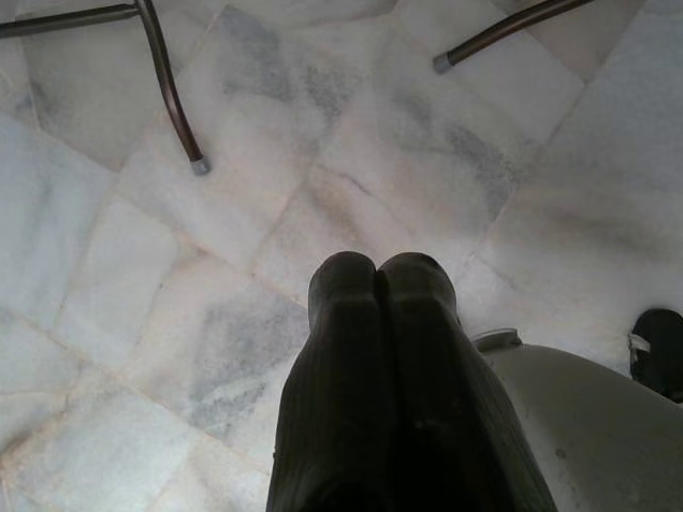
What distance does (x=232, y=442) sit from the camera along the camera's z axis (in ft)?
2.094

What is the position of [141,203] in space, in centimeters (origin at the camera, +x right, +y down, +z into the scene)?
(-31.0, -8.2, 66.8)

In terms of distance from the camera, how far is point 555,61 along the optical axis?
603 millimetres

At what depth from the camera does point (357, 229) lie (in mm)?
626

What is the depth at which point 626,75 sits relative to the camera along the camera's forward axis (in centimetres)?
59.1

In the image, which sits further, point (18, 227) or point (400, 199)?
point (18, 227)

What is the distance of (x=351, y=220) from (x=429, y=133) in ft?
0.549

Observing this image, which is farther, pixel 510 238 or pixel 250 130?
pixel 250 130

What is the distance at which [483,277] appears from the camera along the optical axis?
60.2 cm

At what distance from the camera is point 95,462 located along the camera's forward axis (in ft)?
2.174

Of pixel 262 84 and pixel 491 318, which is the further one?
pixel 262 84

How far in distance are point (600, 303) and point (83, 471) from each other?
2.637ft

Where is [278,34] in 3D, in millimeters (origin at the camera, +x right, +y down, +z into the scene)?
(-95, -336, 653)

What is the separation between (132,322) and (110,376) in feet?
0.298

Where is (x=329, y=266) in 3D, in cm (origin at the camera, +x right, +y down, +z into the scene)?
(-0.3, 0.2, 9.5)

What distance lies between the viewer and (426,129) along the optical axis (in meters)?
0.620

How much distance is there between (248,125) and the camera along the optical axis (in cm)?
65.1

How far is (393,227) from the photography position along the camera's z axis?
0.620 meters

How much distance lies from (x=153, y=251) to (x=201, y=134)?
0.194 m

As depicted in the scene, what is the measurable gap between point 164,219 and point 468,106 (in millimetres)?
482

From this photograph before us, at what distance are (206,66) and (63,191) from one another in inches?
11.95
